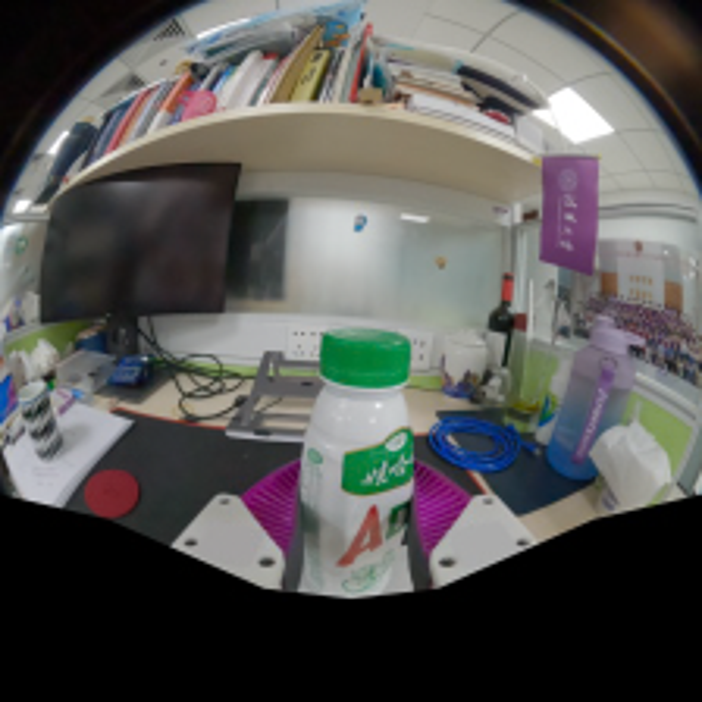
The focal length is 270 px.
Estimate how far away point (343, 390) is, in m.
0.096
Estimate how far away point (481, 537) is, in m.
0.066
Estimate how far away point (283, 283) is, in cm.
56.9
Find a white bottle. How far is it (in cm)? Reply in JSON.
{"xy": [559, 383], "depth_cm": 34.7}
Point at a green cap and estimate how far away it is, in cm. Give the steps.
Pixel: (349, 355)
Edges: (321, 358), (408, 358)
Size in the image = 408 − 321 = 87 px
Actual size ≈ 3.2 cm
Distance from the camera = focal length × actual size ÷ size in the image = 270 × 3.2 ÷ 87 = 9.9 cm
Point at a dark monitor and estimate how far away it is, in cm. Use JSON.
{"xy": [145, 242], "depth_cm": 39.2}
